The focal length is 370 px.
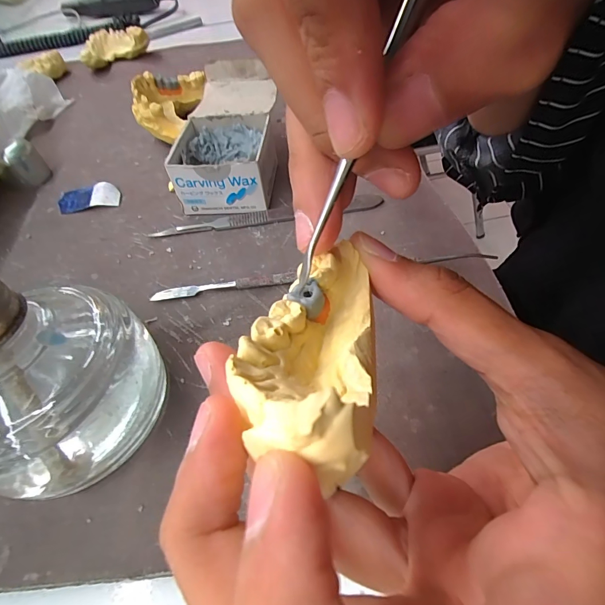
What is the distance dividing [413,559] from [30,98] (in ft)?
1.35

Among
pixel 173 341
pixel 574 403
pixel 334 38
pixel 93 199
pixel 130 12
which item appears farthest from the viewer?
pixel 130 12

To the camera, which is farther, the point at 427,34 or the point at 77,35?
the point at 77,35

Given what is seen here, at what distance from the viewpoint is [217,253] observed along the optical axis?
0.21 meters

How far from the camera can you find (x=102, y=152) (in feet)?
0.95

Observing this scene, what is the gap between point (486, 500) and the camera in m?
0.10

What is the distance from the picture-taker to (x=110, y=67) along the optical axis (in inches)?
15.80

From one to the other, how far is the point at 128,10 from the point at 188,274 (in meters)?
0.53

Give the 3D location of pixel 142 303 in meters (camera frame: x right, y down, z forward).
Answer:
(-0.083, 0.000, 0.193)

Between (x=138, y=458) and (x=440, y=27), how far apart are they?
0.527 feet

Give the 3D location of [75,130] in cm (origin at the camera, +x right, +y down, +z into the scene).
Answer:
(-19.2, -14.5, 31.5)

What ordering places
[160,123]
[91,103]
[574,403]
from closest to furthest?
[574,403]
[160,123]
[91,103]

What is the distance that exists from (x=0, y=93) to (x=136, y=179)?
0.17 m

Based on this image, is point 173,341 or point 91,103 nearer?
point 173,341

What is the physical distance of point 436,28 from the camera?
0.06m

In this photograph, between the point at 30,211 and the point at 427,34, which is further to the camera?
the point at 30,211

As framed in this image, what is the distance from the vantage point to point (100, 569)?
0.12m

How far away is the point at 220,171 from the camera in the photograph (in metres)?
0.21

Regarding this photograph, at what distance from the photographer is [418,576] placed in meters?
0.07

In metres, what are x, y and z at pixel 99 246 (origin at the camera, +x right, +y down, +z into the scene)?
(-0.123, -0.034, 0.225)

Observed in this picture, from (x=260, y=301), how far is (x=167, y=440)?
77mm

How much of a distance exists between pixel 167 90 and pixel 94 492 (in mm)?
286

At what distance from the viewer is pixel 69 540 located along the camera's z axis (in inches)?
4.98
